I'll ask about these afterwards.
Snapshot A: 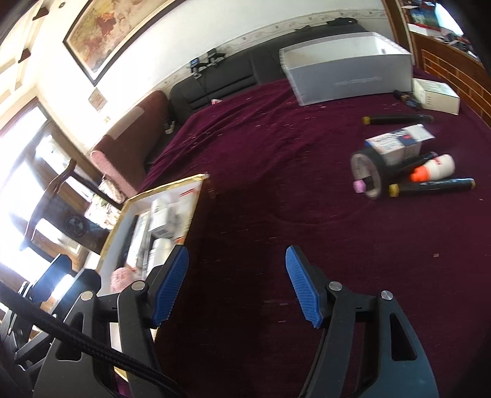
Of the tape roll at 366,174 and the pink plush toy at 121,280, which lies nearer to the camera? Of the tape roll at 366,174 and the pink plush toy at 121,280, the one in front from the camera's view is the tape roll.
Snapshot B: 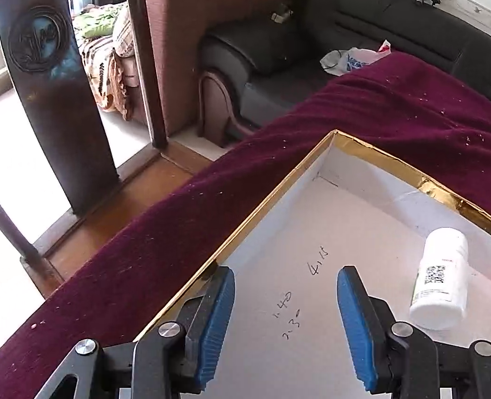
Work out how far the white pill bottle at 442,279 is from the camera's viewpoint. The distance from the camera to the white pill bottle at 442,279 is 0.124 m.
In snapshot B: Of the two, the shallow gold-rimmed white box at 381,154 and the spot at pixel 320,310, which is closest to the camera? Between the shallow gold-rimmed white box at 381,154 and the spot at pixel 320,310, the one more in the foreground is the spot at pixel 320,310.
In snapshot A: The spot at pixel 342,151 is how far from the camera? The distance between the lens and the spot at pixel 342,151 is 0.235 m.
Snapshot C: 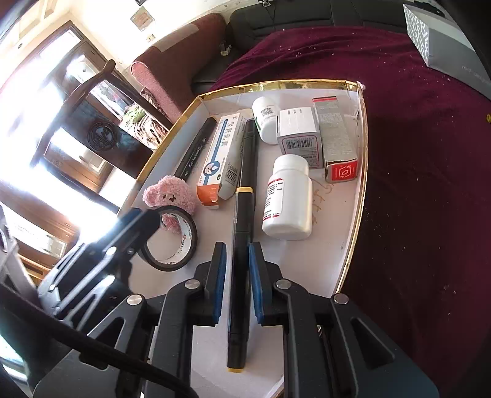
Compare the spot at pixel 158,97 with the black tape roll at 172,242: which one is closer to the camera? Between the spot at pixel 158,97 and the black tape roll at 172,242, the one more in the foreground is the black tape roll at 172,242.
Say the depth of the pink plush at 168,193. In this image, the depth of the pink plush at 168,193 is roughly 0.179 m.
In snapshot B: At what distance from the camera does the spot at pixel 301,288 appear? Judging by eye, the spot at pixel 301,288 is 0.145 m from the camera.
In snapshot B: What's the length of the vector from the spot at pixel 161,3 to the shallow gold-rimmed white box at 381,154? The spot at pixel 161,3 and the shallow gold-rimmed white box at 381,154 are 1.032 m apart.
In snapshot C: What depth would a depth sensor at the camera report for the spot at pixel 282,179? The image puts the spot at pixel 282,179 at a depth of 0.130 m.
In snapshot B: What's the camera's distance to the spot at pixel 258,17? The range from the camera to the spot at pixel 258,17 is 1.153 m.
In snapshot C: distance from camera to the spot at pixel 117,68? The image puts the spot at pixel 117,68 at a depth of 2.005 m.
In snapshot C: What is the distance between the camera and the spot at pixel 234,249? The range from the camera to the spot at pixel 234,249 is 0.129 m.
